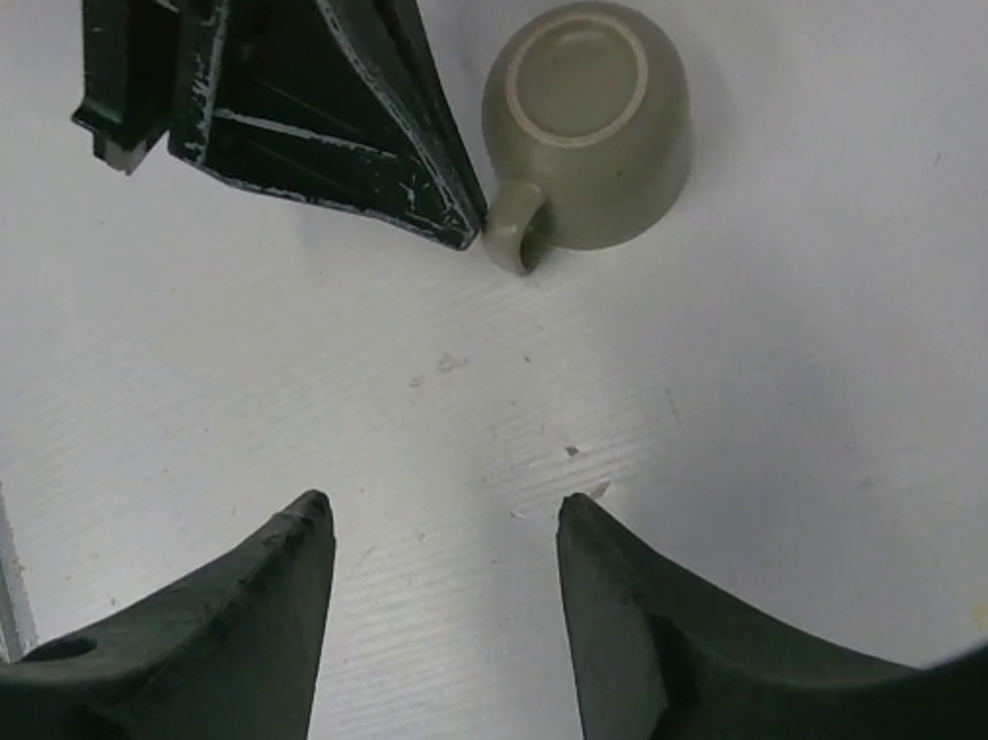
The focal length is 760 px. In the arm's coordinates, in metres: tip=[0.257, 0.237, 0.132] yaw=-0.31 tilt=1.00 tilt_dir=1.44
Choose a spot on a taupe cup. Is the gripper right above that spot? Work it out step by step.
Taupe cup: pixel (587, 92)
Spot straight below the gripper: (538, 502)
Offset right in the image ~ 0.024 m
Offset up in the image ~ 0.116 m
Image right, in the arm's axes = (cos(yaw), sin(yaw)) = (cos(-0.31), sin(-0.31)) = (0.952, -0.305)
Image up, in the arm's axes = (-sin(yaw), cos(yaw)) = (0.305, 0.952)
Move = offset right * image right + offset up * image up = 0.024 * (0.952, -0.305) + 0.116 * (0.305, 0.952) = (0.058, 0.103) m
New position = tip + move = (0.257, 0.237) + (0.058, 0.103) = (0.315, 0.340) m
Length of the move = sqrt(0.058**2 + 0.103**2) = 0.118 m
Lined up (within 0.02 m)? 0.118 >= 0.02, so no
